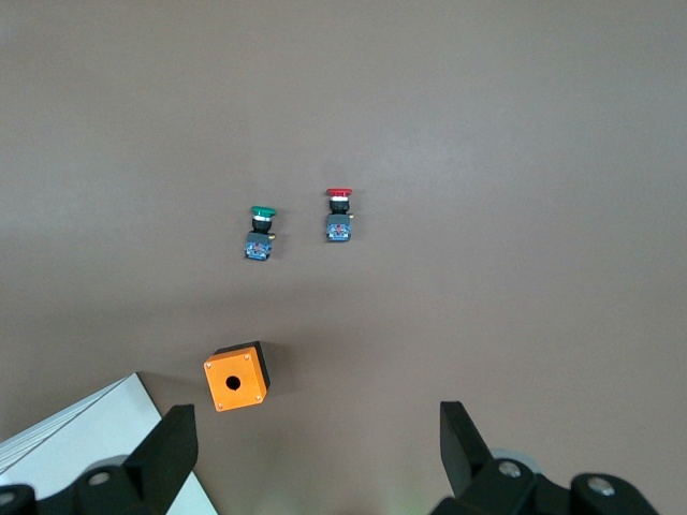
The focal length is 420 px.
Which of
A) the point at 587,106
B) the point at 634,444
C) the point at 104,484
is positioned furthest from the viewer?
the point at 634,444

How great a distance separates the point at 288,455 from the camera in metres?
0.690

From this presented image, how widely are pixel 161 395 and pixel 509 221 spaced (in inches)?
24.60

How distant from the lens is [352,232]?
645 mm

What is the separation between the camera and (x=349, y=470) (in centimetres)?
69.1

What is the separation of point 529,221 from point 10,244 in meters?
0.820

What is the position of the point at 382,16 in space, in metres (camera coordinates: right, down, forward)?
(0.054, -0.357, 0.606)

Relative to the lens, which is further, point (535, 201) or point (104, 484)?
point (535, 201)

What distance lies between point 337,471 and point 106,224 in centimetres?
55.0

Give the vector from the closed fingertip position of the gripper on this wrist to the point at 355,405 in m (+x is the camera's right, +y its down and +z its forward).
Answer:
(0.027, 0.178, 0.513)

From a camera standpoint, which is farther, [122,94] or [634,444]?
[634,444]

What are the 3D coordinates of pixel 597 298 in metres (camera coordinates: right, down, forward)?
(0.395, 0.062, 0.648)

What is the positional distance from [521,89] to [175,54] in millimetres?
520

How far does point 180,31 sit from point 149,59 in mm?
63

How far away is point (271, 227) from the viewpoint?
0.648 meters

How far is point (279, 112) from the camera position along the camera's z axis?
626 mm

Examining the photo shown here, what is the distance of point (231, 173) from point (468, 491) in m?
0.608

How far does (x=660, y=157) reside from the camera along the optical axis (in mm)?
621

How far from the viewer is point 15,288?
665 millimetres

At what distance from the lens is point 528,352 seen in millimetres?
661

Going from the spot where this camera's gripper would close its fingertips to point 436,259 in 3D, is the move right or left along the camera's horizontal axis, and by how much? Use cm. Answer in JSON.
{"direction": "right", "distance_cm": 15.1}

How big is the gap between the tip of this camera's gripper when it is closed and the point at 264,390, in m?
0.501

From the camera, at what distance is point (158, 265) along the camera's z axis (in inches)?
25.89

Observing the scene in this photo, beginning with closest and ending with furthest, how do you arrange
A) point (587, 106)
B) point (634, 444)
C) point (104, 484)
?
point (104, 484) → point (587, 106) → point (634, 444)

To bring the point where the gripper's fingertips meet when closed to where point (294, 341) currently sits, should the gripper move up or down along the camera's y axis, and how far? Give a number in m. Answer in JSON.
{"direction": "down", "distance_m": 0.073}

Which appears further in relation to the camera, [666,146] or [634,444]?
[634,444]

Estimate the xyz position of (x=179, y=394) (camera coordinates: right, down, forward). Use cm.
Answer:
(-27.3, 22.3, 68.0)
